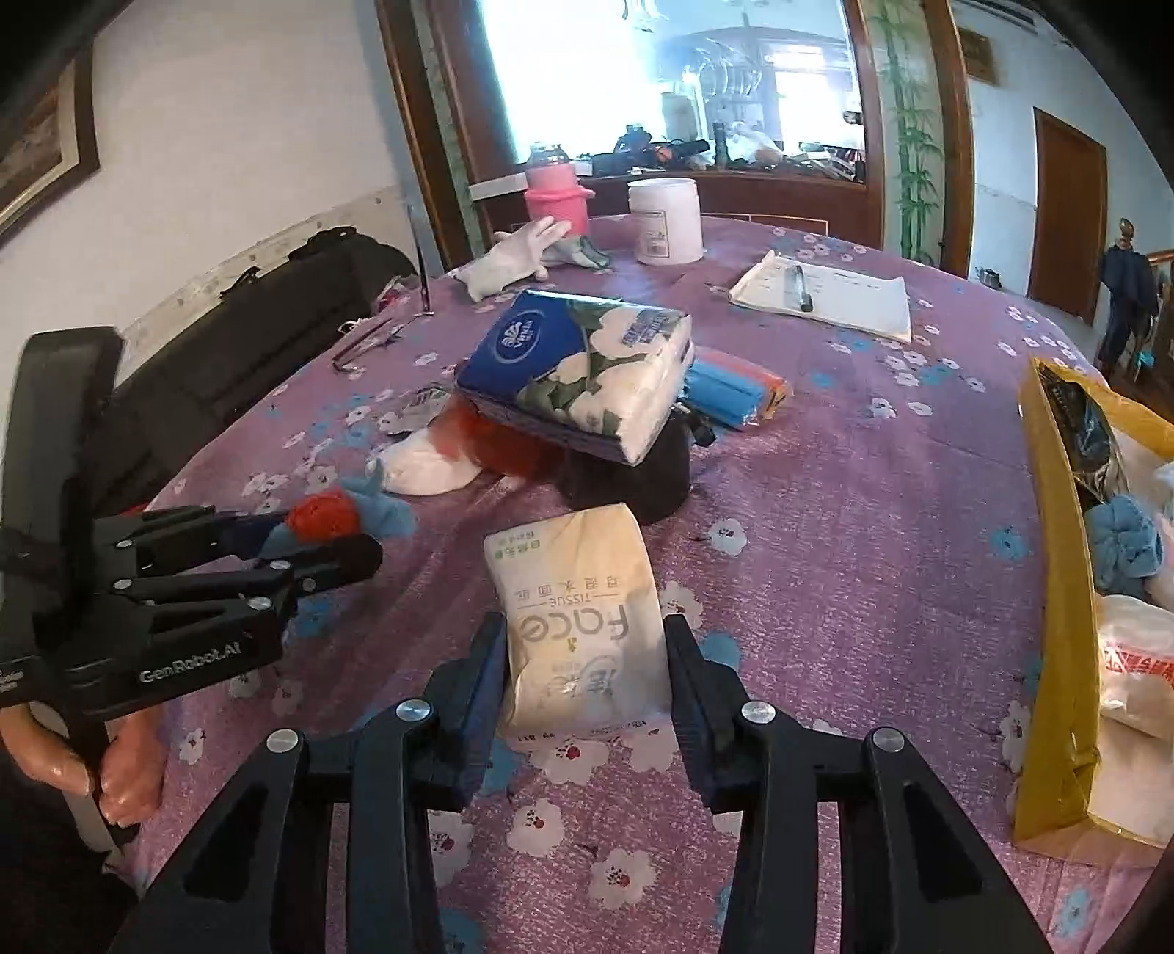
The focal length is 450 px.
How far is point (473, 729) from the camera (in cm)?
7.9
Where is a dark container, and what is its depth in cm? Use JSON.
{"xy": [630, 481], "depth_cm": 17.8}
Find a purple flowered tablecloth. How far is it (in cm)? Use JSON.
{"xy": [843, 514], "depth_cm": 17.5}
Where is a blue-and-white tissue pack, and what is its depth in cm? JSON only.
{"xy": [579, 374], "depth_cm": 13.6}
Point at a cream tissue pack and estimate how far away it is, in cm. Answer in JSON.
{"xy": [579, 624], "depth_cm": 11.1}
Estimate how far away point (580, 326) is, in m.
0.144
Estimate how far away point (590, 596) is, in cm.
11.6
